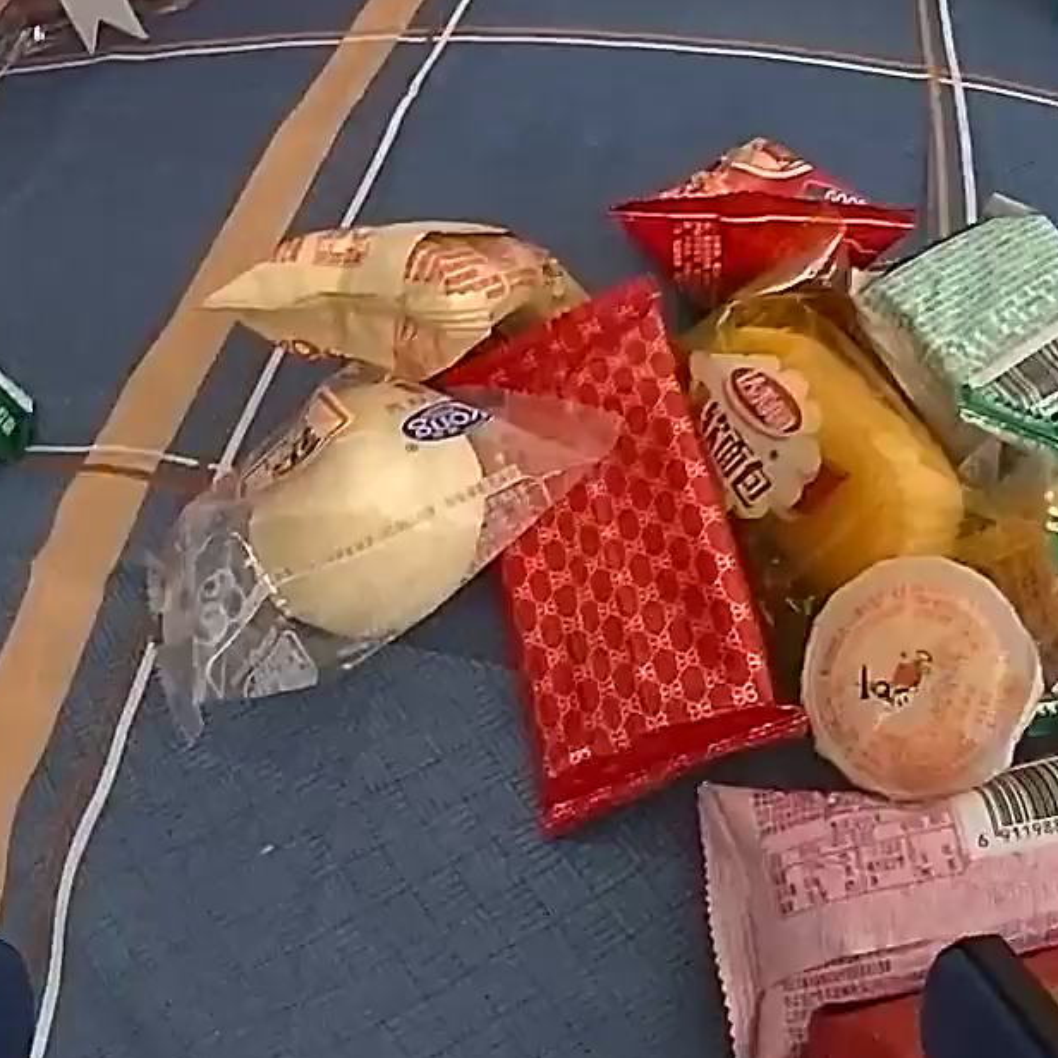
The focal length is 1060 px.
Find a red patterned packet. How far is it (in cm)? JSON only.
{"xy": [629, 562], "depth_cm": 22.4}
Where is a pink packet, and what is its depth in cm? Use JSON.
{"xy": [938, 888], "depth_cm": 17.1}
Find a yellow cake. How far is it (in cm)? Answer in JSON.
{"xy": [835, 442], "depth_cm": 20.5}
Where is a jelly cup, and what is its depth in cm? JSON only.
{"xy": [921, 674], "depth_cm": 19.1}
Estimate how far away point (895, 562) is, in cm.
19.8
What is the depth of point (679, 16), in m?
0.36
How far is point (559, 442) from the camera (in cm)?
21.4
